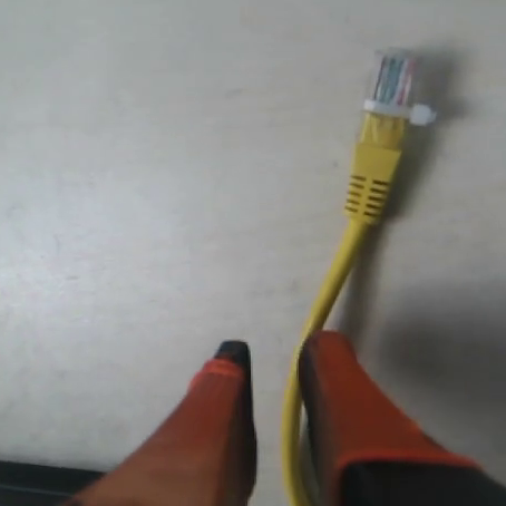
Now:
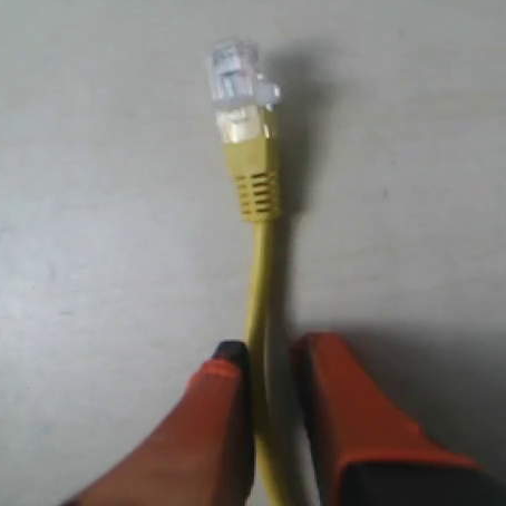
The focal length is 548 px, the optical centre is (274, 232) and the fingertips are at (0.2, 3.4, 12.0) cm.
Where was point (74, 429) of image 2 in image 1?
[84, 375]
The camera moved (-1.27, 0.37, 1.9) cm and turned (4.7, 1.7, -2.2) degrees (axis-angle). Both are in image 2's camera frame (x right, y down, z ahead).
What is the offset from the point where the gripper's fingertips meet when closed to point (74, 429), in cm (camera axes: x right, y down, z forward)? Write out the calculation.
Same point in image 1: (84, 375)
Lens distortion: small
With the camera's turn undone = (84, 375) rotated by (-4.7, -1.7, 2.2) degrees = (54, 418)
Parallax in x = 54 - 74 = -20 px
Pixels from centre = 54 - 274 = -220 px
Depth = (focal length * move right - pixels from centre * move ahead) / parallax = (548 * (-1.27) - (-220) * 1.9) / (-20) = (-695.96 - (-418)) / (-20) = -277.96 / (-20) = 13.9 cm
Right of the camera = (x - centre x) * depth / focal length = (74 - 274) * 13.9 / 548 = -5.1 cm
Down from the camera = (y - centre y) * depth / focal length = (429 - 232) * 13.9 / 548 = 5.0 cm
From the fingertips = (right, down, depth) - fingertips = (-5.1, 5.0, 13.9) - (0.2, 3.4, 12.0) = (-5.3, 1.6, 1.9) cm
Would the fingertips close on that exact spot? no
